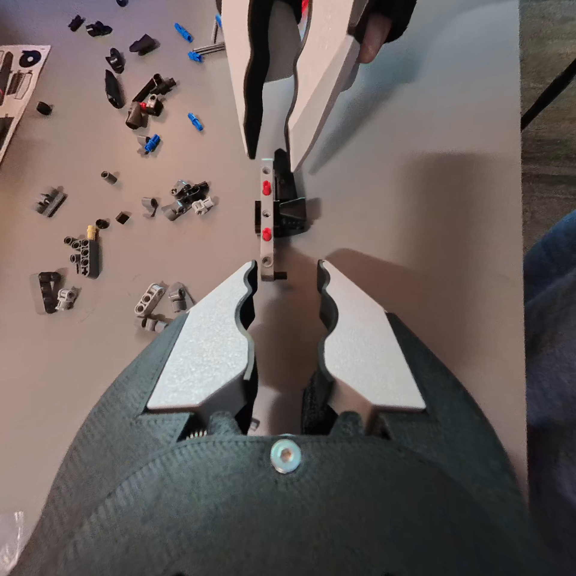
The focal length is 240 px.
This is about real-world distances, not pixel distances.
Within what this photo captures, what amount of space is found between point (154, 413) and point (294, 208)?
125mm

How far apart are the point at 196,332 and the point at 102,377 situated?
135mm

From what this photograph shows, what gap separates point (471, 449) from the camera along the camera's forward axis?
5.4 cm

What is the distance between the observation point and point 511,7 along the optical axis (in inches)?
7.20

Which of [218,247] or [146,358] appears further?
[218,247]

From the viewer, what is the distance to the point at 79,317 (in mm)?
179

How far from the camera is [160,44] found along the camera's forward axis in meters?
0.23

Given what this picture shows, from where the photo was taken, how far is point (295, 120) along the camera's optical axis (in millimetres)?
128

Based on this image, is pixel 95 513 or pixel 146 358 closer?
pixel 95 513

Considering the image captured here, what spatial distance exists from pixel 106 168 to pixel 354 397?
259 mm

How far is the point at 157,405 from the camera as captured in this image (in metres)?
0.06

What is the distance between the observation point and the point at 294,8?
13.9 centimetres

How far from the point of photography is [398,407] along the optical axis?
0.203ft

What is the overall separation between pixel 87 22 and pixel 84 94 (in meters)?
0.10

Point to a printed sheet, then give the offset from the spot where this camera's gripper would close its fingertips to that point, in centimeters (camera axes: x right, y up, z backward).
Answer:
(18,90), offset (-26.7, 18.1, -8.8)

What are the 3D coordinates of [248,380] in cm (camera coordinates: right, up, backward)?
(-1.2, -2.7, -7.1)

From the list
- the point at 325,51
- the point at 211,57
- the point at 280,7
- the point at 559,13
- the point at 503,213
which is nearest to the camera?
the point at 325,51

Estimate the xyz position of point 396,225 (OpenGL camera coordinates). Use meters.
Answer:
(0.073, 0.042, -0.161)
